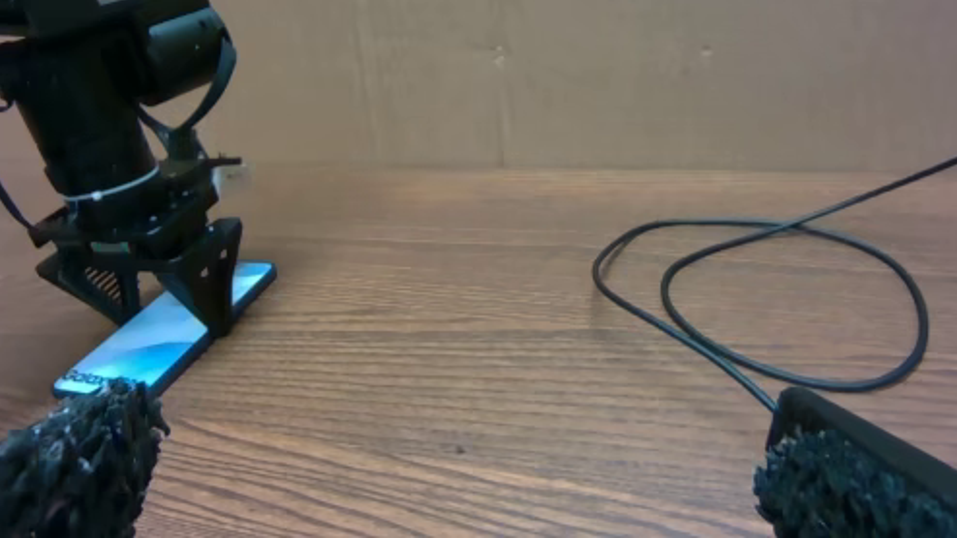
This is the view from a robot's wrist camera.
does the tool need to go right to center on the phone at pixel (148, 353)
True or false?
false
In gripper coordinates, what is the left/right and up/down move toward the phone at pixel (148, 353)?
left: 21.3 cm, then down: 20.1 cm
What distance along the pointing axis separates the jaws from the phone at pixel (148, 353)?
25.7 cm
